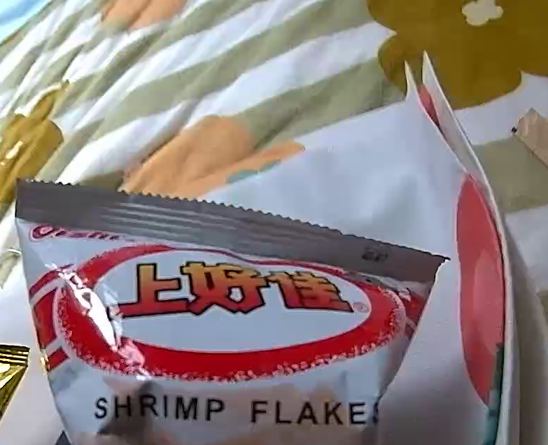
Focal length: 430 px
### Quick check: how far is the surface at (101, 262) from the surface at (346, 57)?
It's about 41.4cm.

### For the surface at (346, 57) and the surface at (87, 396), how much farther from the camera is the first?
The surface at (346, 57) sits 37.0cm further back.

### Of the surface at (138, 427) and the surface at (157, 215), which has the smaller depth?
The surface at (138, 427) sits closer.

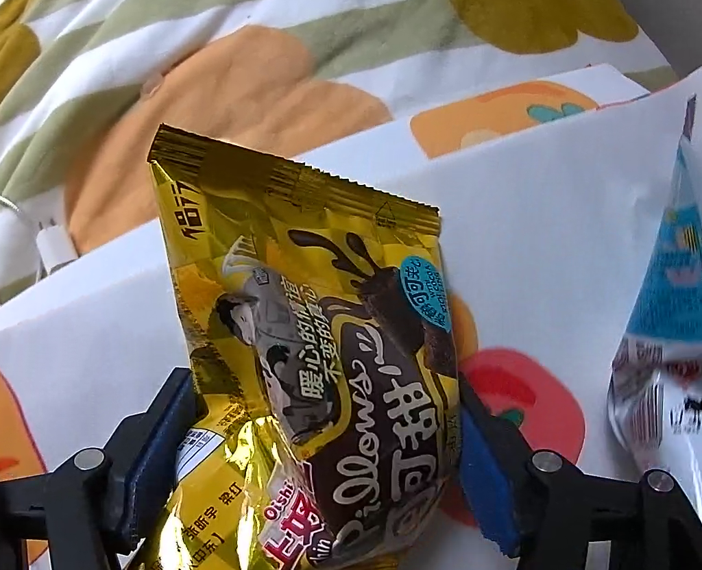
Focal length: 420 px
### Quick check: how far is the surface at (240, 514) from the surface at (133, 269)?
It's about 8.6cm.

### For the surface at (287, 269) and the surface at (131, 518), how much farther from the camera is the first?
The surface at (287, 269) sits 3.5cm further back.

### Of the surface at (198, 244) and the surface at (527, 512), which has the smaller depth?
The surface at (527, 512) sits closer.

